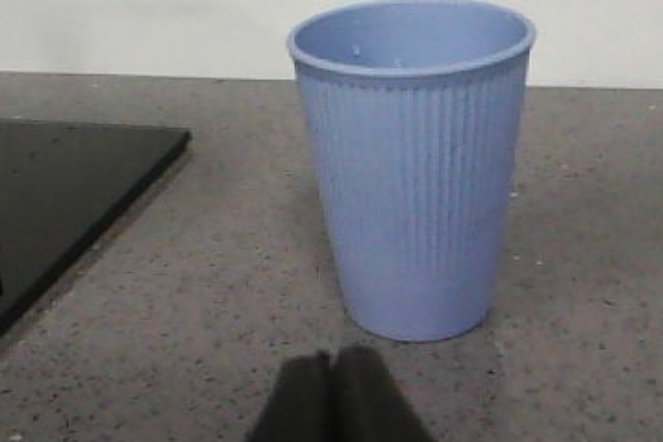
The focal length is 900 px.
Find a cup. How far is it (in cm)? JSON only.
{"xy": [413, 171], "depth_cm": 27.5}
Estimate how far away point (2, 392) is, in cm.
30.9
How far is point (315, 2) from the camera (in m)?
0.55
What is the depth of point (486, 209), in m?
0.29
